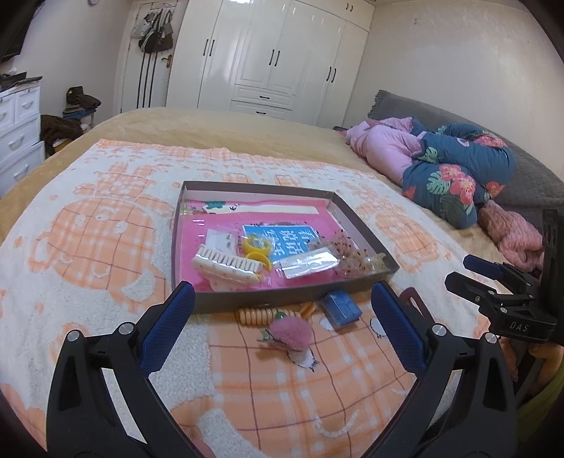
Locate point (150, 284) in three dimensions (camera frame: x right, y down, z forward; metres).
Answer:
(-0.148, 0.068, 0.207)

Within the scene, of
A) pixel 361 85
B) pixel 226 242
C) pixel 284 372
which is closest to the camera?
pixel 284 372

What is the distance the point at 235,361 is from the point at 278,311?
66 mm

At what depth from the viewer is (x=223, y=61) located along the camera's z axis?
191.7cm

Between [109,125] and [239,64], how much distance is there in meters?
1.939

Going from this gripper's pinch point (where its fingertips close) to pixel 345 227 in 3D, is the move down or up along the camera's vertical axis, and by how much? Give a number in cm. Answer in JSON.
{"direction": "up", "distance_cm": 3.0}

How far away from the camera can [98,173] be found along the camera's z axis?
1.136ft

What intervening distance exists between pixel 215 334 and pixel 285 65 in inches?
110.97

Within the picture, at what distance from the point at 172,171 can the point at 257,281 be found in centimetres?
35.2

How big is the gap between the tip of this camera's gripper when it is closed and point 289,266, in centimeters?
14.2

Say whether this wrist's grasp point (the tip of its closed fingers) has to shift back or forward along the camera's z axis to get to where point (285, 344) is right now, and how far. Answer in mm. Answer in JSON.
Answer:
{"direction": "forward", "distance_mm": 41}

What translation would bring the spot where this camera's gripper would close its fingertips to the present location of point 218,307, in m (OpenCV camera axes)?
(-0.062, 0.047, 0.067)

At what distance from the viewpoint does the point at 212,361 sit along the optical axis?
0.514 feet

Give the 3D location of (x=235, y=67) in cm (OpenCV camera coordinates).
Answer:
(-53.3, -183.4, 200.5)

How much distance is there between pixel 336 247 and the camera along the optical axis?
30.7 cm

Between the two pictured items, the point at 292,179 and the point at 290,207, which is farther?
the point at 292,179

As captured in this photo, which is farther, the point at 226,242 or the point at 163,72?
the point at 163,72

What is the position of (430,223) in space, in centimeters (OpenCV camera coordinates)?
(45.3, -0.2, 55.0)

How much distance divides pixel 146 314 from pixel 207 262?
14.1cm

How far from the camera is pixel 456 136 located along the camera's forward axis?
2.640 ft

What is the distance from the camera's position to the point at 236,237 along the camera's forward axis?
302 mm

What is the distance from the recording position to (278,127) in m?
1.241

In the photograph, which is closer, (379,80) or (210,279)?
(210,279)

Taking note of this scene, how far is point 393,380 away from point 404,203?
588mm

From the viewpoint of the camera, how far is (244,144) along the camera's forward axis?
2.377 feet

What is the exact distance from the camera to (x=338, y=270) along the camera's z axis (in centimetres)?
26.9

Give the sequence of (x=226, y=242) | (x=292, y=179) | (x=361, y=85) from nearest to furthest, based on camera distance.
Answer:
(x=226, y=242)
(x=292, y=179)
(x=361, y=85)
